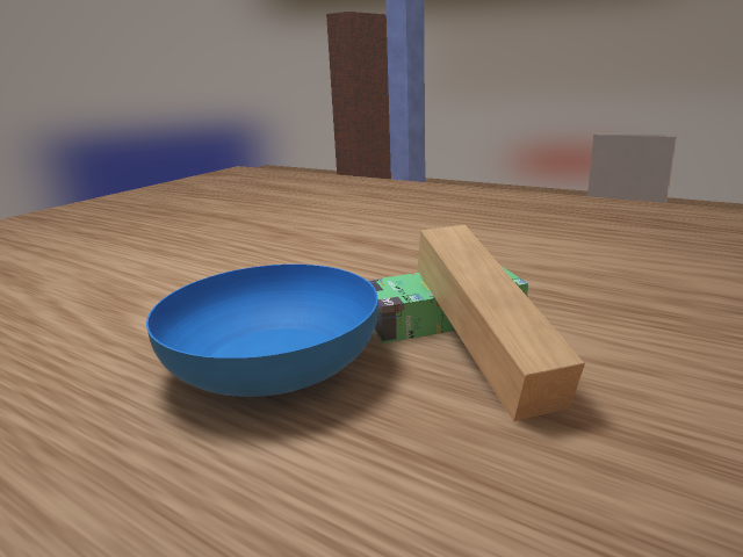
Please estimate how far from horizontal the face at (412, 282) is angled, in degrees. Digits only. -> 0
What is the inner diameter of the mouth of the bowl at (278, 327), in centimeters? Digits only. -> 16.8
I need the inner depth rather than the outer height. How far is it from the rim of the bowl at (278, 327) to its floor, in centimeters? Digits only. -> 4.8
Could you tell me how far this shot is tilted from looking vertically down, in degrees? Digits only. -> 69
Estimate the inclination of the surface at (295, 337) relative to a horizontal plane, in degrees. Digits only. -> 0
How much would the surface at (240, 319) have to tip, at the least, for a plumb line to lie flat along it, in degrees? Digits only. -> 53
